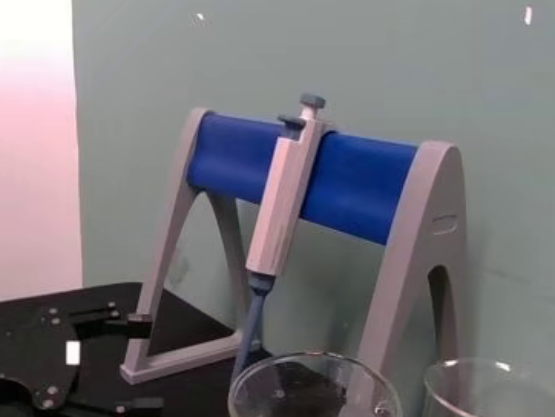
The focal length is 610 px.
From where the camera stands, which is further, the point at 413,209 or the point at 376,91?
the point at 376,91

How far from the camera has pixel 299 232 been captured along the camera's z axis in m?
0.636

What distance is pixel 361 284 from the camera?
572 millimetres

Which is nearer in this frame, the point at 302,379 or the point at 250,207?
the point at 302,379

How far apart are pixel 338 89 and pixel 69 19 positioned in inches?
25.46

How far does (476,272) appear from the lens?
46.9cm

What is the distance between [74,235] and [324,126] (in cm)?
78.7

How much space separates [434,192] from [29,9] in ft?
2.797

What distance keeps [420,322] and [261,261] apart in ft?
0.532

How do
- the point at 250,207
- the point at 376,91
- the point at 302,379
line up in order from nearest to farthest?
the point at 302,379 → the point at 376,91 → the point at 250,207

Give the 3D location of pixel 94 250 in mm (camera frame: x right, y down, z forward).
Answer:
(-329, 77, 1085)

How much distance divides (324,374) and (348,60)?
433mm

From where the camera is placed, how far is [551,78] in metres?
0.413

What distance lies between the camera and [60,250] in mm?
1109

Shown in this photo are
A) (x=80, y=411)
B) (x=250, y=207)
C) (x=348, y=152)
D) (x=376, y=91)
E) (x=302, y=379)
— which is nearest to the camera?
(x=302, y=379)

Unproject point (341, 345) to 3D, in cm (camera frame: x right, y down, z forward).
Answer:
(6.4, 13.8, 59.8)

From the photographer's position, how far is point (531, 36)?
422 millimetres

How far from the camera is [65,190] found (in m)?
1.091

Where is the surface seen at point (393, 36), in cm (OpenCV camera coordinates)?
(9.7, -14.3, 51.7)

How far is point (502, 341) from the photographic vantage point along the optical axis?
1.488 ft

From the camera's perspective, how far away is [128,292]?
85.0 cm

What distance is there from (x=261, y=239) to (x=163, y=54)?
0.462 m

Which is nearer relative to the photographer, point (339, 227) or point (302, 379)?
point (302, 379)
